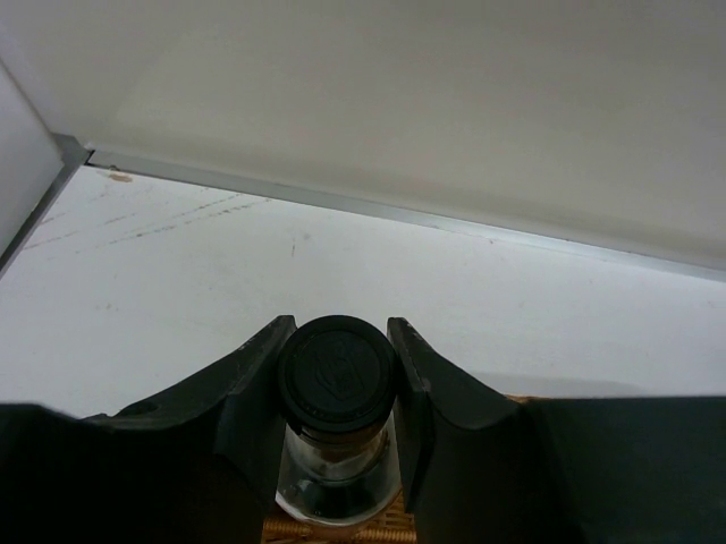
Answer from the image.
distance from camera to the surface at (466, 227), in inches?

roughly 21.1 inches

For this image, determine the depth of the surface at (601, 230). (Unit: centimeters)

roughly 52.5 centimeters

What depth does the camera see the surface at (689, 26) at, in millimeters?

roughly 318 millimeters

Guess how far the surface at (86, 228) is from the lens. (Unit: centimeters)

roughly 50.4 centimeters

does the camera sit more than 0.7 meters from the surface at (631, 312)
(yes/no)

no

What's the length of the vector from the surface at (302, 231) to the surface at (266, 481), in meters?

roughly 0.426 meters

